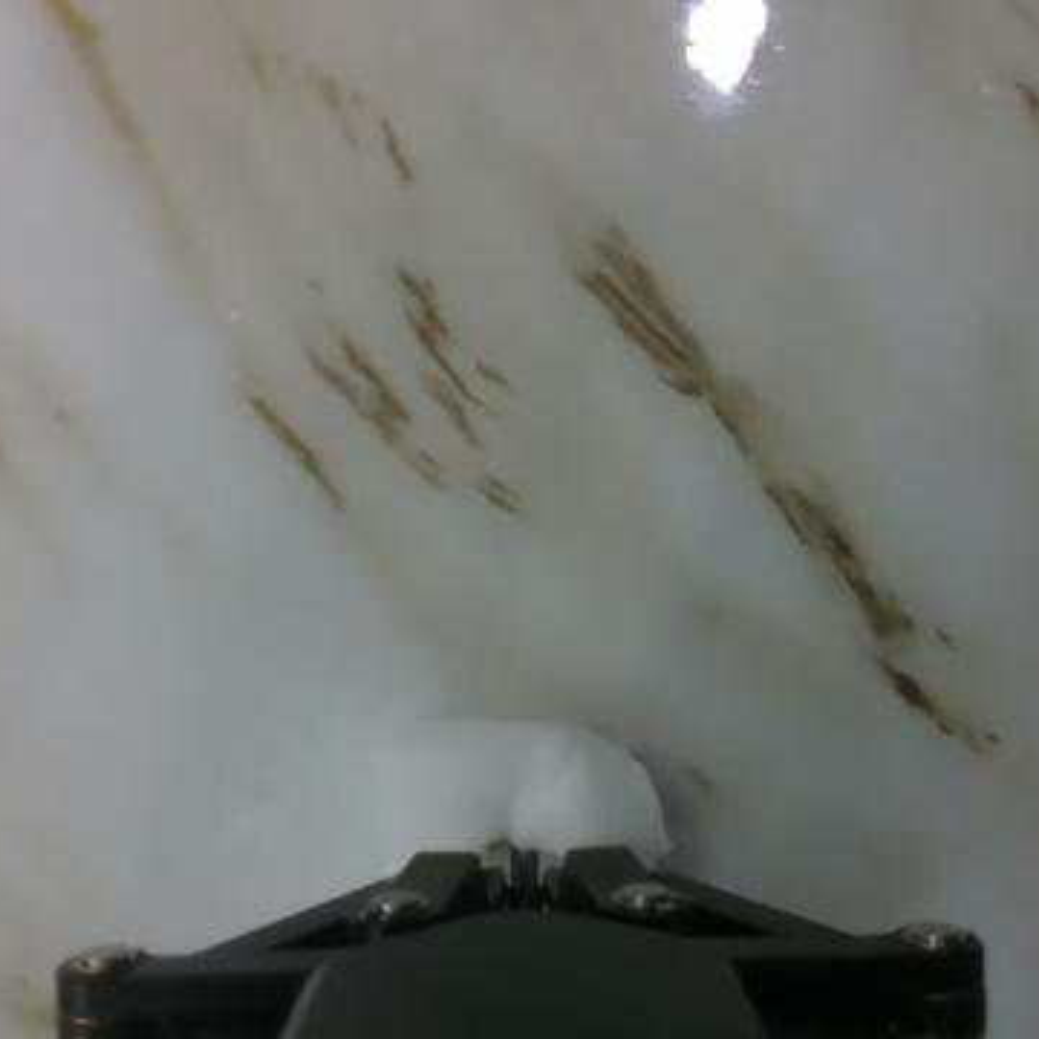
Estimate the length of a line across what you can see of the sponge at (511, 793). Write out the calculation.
True span ≈ 5.5 cm
Opposite edges: (379, 795), (653, 792)
Apparent span = √((653 - 379)² + (795 - 792)²) = 274 px
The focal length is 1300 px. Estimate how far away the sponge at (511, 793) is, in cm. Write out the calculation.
Distance = focal length × true span / apparent span = 1300 × 5.5 / 274 = 26.1 cm
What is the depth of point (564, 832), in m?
0.235
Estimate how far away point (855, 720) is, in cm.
26.6
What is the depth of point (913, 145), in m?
0.266
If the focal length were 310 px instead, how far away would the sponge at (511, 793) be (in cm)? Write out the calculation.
Distance = focal length × true span / apparent span = 310 × 5.5 / 274 = 6.2 cm
